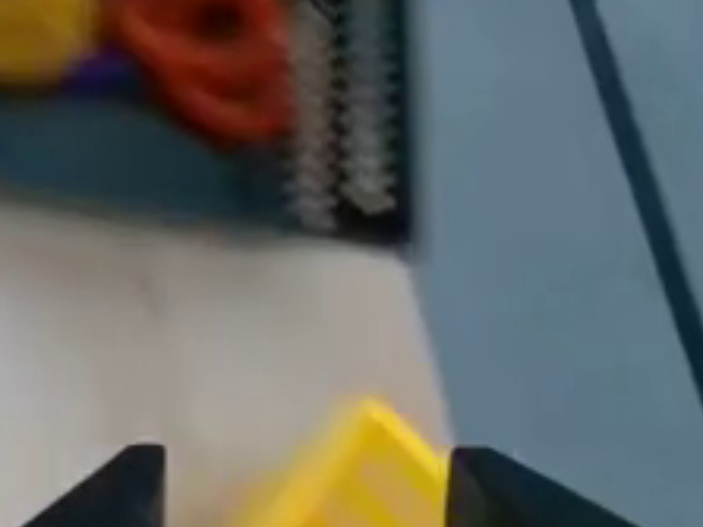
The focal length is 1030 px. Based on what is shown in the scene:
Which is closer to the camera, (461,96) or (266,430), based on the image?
(266,430)

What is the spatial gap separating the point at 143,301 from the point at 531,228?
157.4 cm

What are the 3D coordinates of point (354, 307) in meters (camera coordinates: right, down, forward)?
(0.000, 0.014, 0.333)

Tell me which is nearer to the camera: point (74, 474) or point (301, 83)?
point (74, 474)

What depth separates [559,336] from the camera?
5.878 ft

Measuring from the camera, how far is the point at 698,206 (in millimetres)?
2104

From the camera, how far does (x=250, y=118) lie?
0.323 metres

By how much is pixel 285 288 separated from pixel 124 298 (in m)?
0.055

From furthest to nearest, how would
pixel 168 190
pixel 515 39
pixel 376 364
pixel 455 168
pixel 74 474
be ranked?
1. pixel 515 39
2. pixel 455 168
3. pixel 376 364
4. pixel 168 190
5. pixel 74 474

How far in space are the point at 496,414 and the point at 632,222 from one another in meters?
0.524

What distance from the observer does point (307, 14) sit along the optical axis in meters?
0.347

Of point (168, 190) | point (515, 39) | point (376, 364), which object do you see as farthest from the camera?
point (515, 39)

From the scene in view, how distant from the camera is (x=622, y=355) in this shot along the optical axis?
186.7 centimetres

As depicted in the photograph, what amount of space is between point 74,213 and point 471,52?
1.633 meters

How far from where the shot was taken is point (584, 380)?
1.799 m

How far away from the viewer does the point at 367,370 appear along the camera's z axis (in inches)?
12.97

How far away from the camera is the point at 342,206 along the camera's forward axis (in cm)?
33.7

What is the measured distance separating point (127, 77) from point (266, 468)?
124mm

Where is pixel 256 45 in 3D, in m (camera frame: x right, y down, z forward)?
(-0.031, -0.070, 0.333)

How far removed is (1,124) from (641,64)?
1986mm

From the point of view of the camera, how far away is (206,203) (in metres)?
0.306

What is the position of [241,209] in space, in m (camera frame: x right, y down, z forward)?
(-0.034, -0.016, 0.311)

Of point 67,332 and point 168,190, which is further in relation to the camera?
point 168,190
